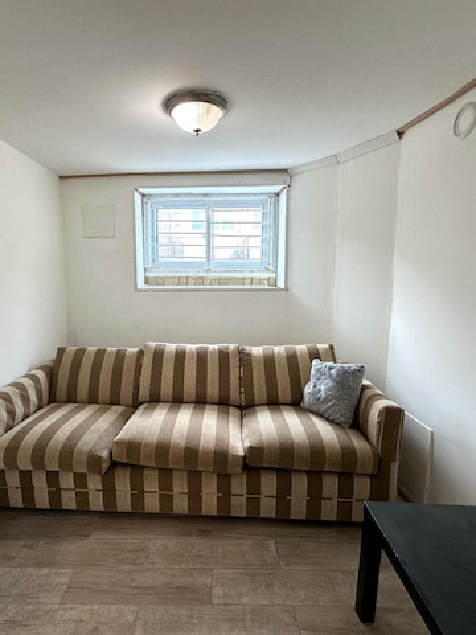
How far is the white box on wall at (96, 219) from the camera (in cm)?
283.4
